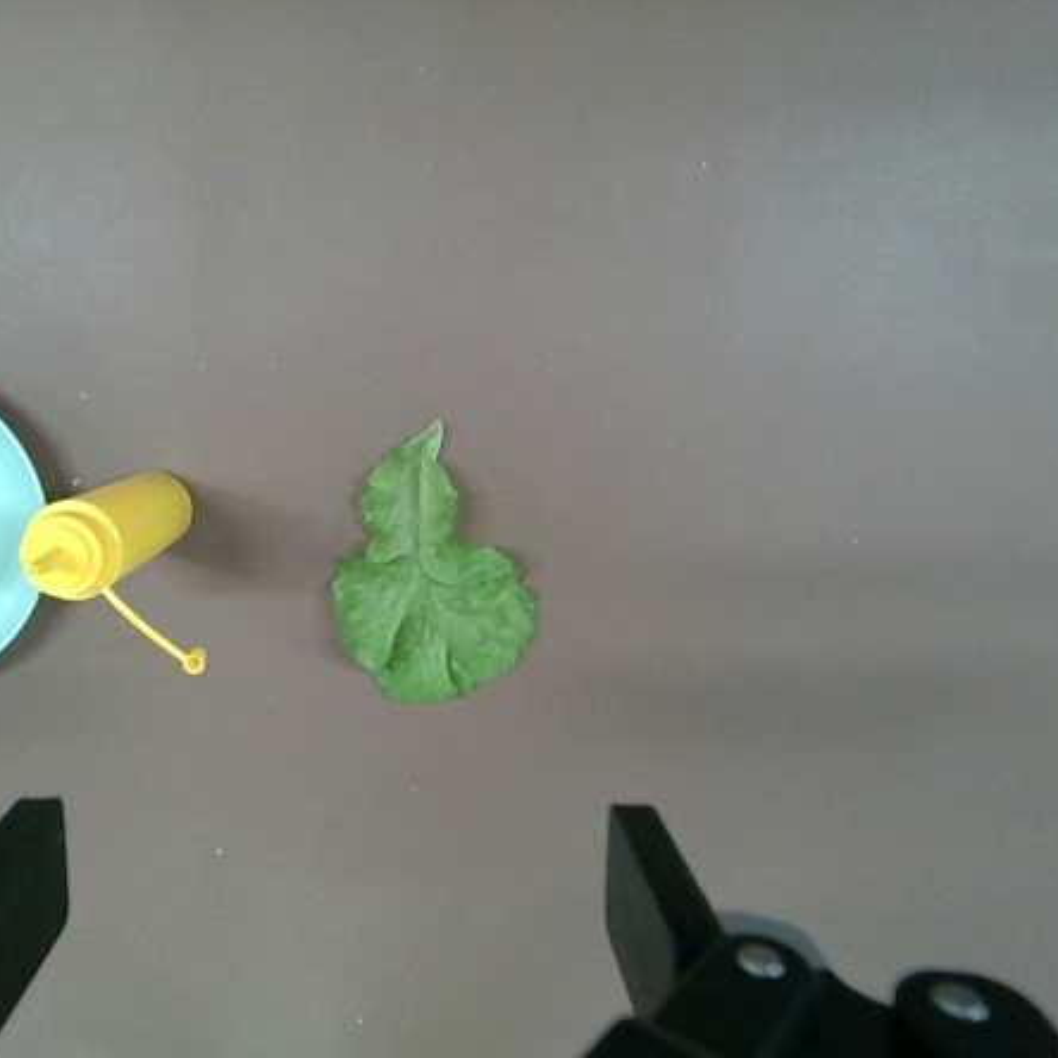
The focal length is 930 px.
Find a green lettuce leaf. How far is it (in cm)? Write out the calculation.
Pixel: (434, 606)
Edges: (367, 486), (476, 685)
Span in pixels = sqrt((476 - 367)**2 + (685 - 486)**2) = 227 px
Real span ~ 14.1 cm
Distance = focal length * real span / span in pixels = 930 * 14.1 / 227 = 57.8 cm
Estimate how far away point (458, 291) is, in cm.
54.3
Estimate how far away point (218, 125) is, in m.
0.53
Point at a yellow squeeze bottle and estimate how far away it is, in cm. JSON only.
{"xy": [96, 534], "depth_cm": 41.8}
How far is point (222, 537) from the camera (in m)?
0.57
